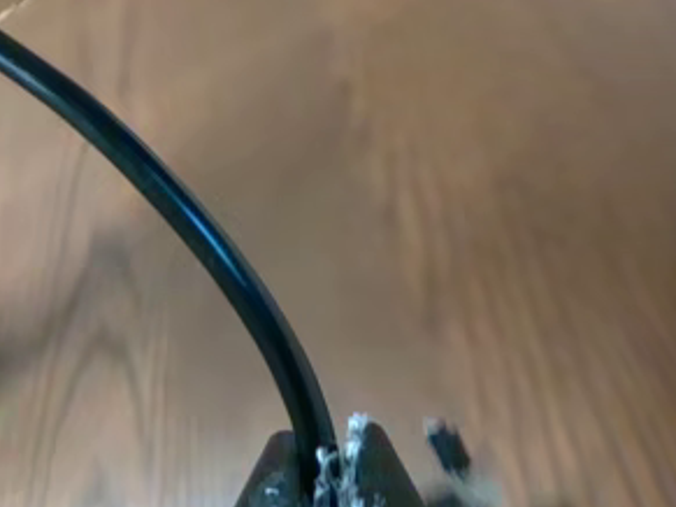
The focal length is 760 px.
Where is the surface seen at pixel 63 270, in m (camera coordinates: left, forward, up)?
(0.214, 0.581, -0.013)

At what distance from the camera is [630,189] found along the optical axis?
409 millimetres

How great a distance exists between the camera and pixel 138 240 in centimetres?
56.3

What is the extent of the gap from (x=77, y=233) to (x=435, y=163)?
30.0cm

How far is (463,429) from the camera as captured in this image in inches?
14.67

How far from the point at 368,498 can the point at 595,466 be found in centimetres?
29.1

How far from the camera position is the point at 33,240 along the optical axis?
623 mm

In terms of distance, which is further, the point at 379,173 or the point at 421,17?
the point at 421,17

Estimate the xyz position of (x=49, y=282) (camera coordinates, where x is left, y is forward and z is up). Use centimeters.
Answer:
(22.5, 58.0, -2.3)

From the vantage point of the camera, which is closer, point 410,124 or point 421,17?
point 410,124

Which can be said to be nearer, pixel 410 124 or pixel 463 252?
pixel 463 252

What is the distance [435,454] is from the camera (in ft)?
1.22

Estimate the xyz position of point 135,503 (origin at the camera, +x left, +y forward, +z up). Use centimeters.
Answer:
(11.6, 42.9, -14.3)

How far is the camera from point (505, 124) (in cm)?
47.3

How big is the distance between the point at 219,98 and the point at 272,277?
20.8cm

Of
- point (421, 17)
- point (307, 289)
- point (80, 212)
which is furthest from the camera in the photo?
point (80, 212)

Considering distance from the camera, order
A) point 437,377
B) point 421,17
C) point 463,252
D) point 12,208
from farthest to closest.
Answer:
point 12,208 > point 421,17 > point 463,252 > point 437,377

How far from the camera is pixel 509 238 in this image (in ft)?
1.39

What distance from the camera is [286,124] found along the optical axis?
0.57 meters

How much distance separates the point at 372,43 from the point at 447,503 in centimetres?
35.6

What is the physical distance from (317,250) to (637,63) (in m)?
0.22

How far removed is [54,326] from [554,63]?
0.39 m

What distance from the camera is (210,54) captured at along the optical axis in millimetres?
668
